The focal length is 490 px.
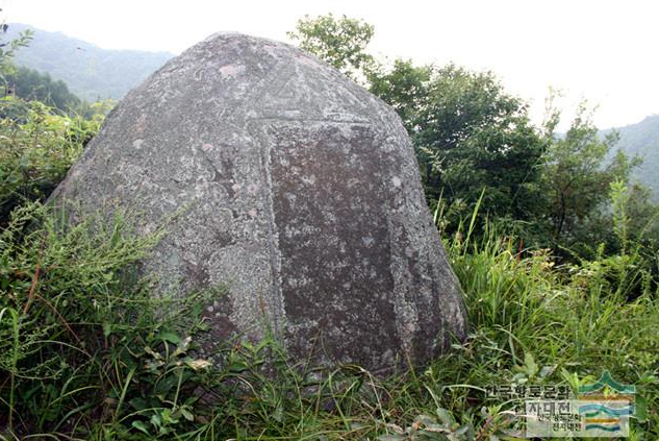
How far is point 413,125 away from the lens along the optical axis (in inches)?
617

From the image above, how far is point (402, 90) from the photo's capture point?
17680mm

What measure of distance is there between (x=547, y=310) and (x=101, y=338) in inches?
93.7

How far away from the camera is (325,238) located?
2.25 metres

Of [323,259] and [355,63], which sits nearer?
[323,259]

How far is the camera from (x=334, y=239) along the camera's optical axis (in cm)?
226

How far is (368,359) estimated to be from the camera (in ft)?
7.26

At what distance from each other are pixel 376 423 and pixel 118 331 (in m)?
1.03

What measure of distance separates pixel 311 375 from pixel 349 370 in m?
0.18

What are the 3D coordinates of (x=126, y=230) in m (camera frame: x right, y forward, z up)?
(-0.88, 2.12, -0.04)

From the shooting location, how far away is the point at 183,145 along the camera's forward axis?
2277 mm

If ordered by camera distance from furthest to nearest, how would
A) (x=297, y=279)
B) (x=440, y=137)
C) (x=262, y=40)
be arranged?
(x=440, y=137) > (x=262, y=40) > (x=297, y=279)

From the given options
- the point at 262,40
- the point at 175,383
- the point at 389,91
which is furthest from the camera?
the point at 389,91

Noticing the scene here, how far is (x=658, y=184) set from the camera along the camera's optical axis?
3861 cm

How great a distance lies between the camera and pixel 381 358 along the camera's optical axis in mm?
2239

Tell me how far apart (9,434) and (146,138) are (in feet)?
4.30

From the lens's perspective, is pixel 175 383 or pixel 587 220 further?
pixel 587 220

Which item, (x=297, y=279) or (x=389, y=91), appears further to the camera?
(x=389, y=91)

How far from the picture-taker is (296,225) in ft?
7.32

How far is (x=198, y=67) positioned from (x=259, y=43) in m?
0.37

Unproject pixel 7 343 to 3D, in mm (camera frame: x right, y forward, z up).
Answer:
(-1051, 1607, -401)

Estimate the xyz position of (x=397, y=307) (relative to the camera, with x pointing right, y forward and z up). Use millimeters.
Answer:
(317, 2310, -405)

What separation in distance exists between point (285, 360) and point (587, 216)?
16.6 meters
